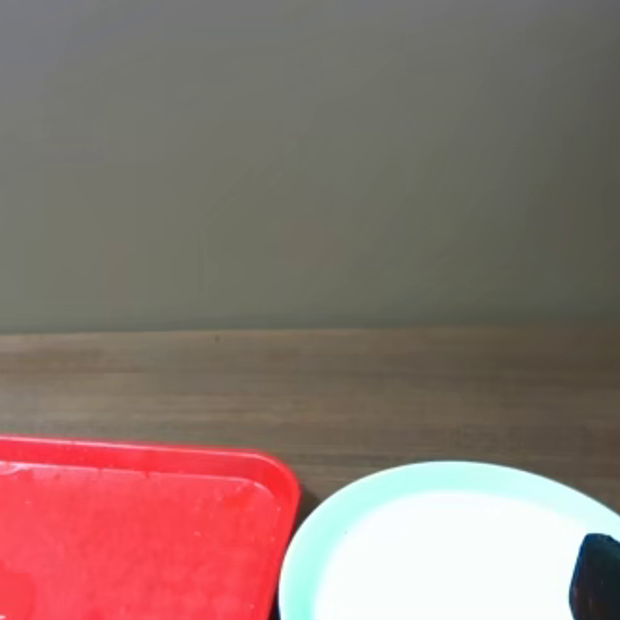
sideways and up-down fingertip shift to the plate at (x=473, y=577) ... 101 mm to the right, then 176 mm down
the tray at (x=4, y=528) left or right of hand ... Left
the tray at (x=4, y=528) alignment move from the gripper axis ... 175 mm to the left, then 199 mm down
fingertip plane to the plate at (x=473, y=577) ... 167 mm
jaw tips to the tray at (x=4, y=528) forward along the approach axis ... 227 mm
